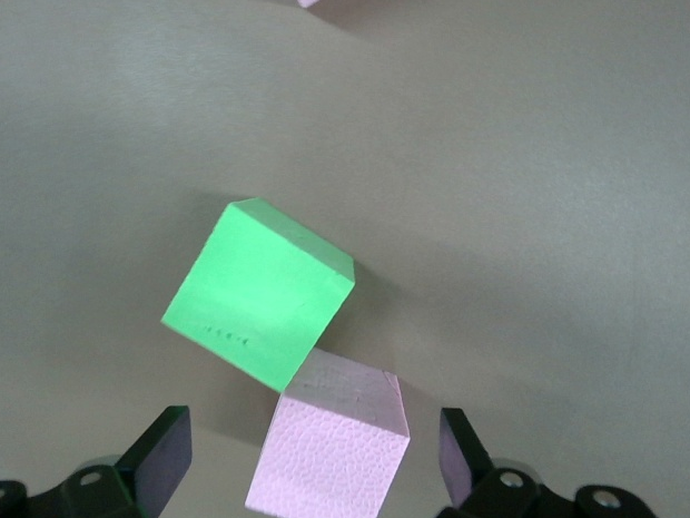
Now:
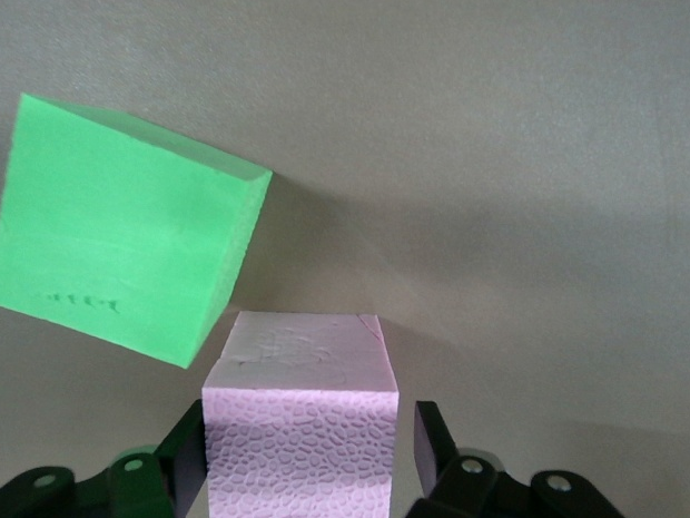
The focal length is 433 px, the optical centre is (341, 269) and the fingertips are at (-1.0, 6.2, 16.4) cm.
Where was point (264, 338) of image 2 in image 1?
[320, 370]
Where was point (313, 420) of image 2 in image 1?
[348, 439]
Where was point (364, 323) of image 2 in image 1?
[387, 379]
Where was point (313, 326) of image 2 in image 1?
[352, 371]
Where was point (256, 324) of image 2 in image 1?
[316, 358]
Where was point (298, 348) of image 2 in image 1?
[343, 385]
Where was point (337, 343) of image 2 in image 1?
[369, 389]
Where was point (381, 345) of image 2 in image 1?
[399, 400]
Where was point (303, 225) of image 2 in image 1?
[365, 299]
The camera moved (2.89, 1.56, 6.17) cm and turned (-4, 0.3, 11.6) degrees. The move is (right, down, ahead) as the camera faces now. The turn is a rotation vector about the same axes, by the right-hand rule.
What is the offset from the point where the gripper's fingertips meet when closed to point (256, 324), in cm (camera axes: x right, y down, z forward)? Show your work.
Match in image 1: (316, 358)
Lens distortion: small
With the camera's turn undone = (316, 358) rotated by (4, -0.3, -11.6) degrees = (329, 330)
Shift in x = 329 - 256 = 73 px
Pixels from centre = 329 - 341 = -12 px
Depth = (focal length * move right - pixels from centre * move ahead) / shift = (433 * 2.89 - (-12) * 6.17) / 73 = (1251.37 - (-74.04)) / 73 = 1325.41 / 73 = 18.2 cm
Right of the camera = (x - centre x) * depth / focal length = (256 - 341) * 18.2 / 433 = -3.6 cm
Down from the camera = (y - centre y) * depth / focal length = (324 - 269) * 18.2 / 433 = 2.3 cm
From the fingertips = (right, down, depth) - fingertips = (-3.6, 2.3, 18.2) - (-1.0, 6.2, 16.4) = (-2.6, -3.9, 1.8) cm
Between the fingers? no
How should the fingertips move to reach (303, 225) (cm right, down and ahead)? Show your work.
Match in image 1: (365, 299)
Lens distortion: small
With the camera's turn undone = (365, 299) rotated by (4, -0.3, -11.6) degrees = (365, 264)
Shift in x = 365 - 303 = 62 px
Pixels from centre = 365 - 341 = 24 px
Depth = (focal length * move right - pixels from centre * move ahead) / shift = (433 * 2.89 - 24 * 6.17) / 62 = (1251.37 - 148.08) / 62 = 1103.29 / 62 = 17.8 cm
Right of the camera = (x - centre x) * depth / focal length = (303 - 341) * 17.8 / 433 = -1.6 cm
Down from the camera = (y - centre y) * depth / focal length = (225 - 269) * 17.8 / 433 = -1.8 cm
From the fingertips = (right, down, depth) - fingertips = (-1.6, -1.8, 17.8) - (-1.0, 6.2, 16.4) = (-0.6, -8.0, 1.4) cm
Between the fingers? no
